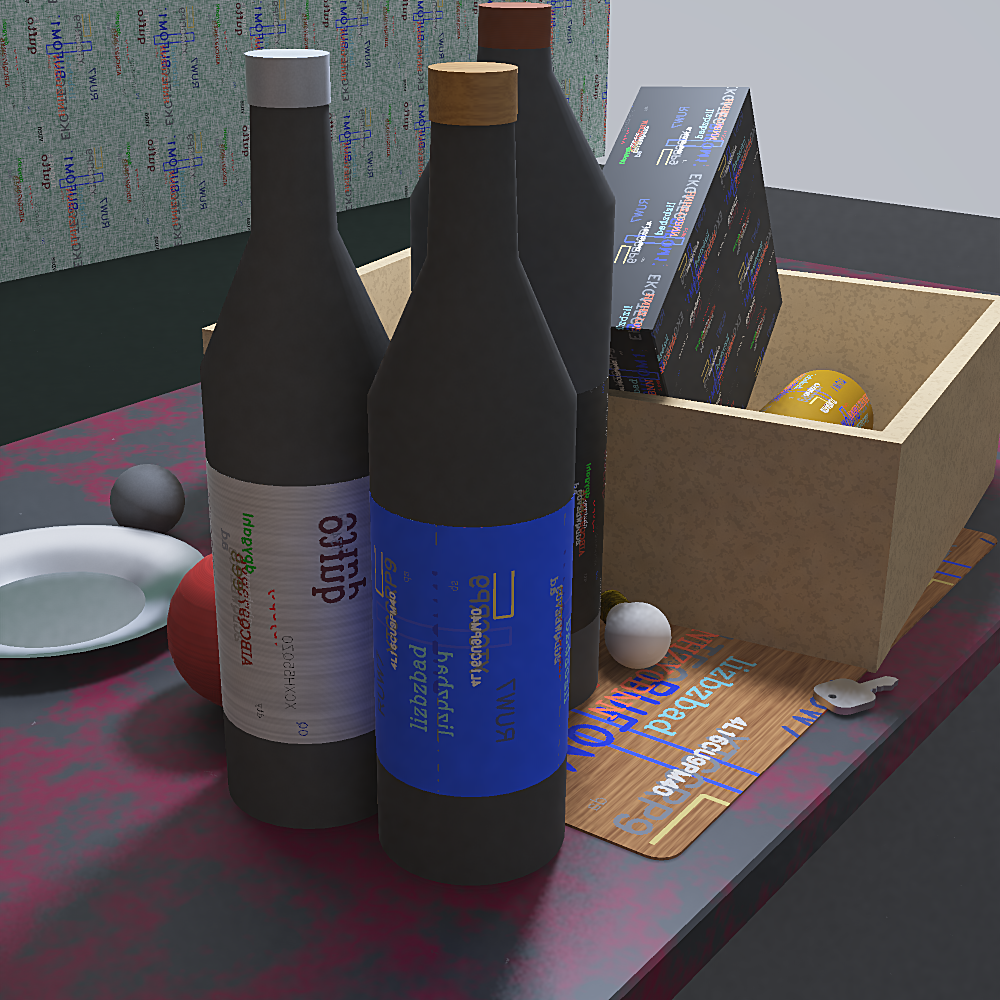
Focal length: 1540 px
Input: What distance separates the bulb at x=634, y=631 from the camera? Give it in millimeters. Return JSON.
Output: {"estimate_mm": 737}
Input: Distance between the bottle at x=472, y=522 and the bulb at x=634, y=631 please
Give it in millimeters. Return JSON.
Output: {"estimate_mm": 222}
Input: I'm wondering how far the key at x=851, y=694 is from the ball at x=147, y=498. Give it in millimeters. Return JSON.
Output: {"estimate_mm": 408}
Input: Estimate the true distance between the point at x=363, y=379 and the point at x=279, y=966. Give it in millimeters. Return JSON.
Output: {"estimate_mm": 214}
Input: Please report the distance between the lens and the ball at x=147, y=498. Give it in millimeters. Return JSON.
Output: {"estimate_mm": 877}
